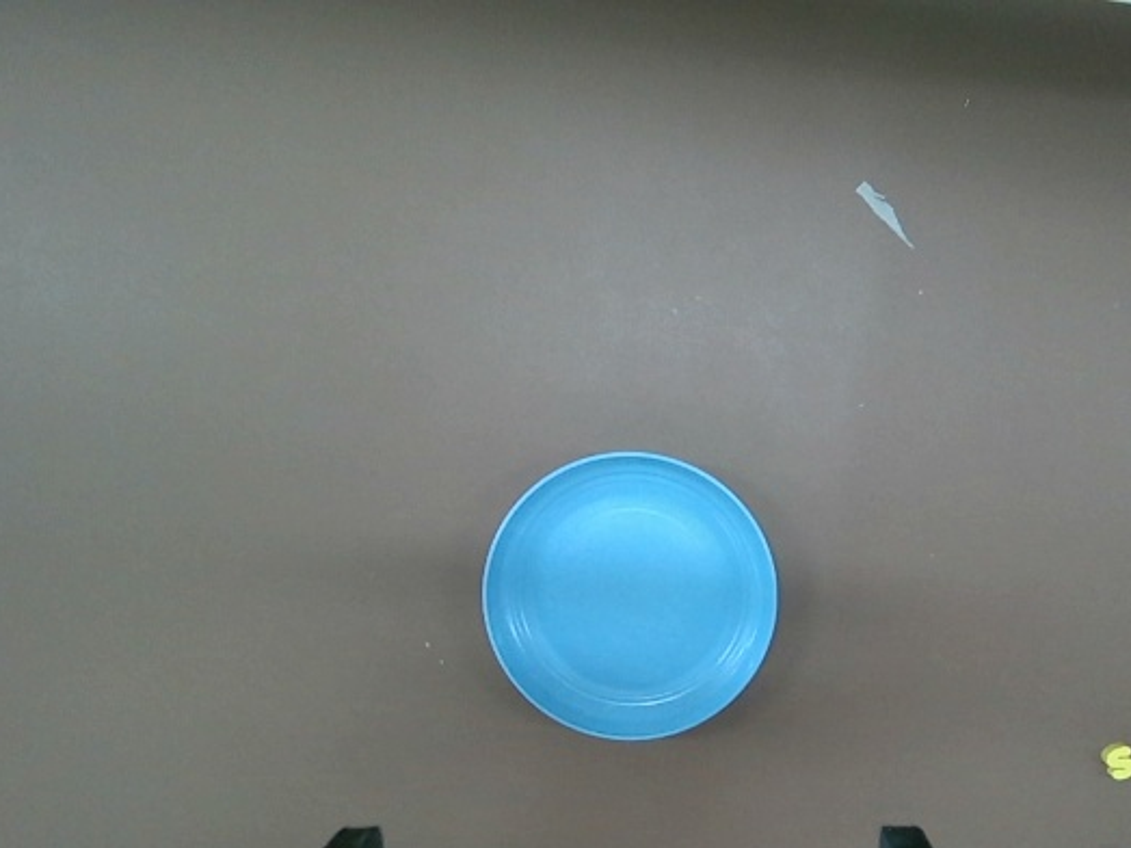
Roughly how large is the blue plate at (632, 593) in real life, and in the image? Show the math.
Real size ≈ 19.9 cm
Opposite edges: (481, 597), (777, 597)
Size in the image = 777 − 481 = 296 px
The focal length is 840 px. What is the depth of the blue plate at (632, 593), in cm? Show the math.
Depth = focal length × real size / size in the image = 840 × 19.9 / 296 = 56.5 cm
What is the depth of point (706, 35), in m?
0.543
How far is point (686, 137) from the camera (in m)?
0.551
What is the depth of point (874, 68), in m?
0.547
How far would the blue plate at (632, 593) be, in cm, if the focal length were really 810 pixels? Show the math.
Depth = focal length × real size / size in the image = 810 × 19.9 / 296 = 54.5 cm
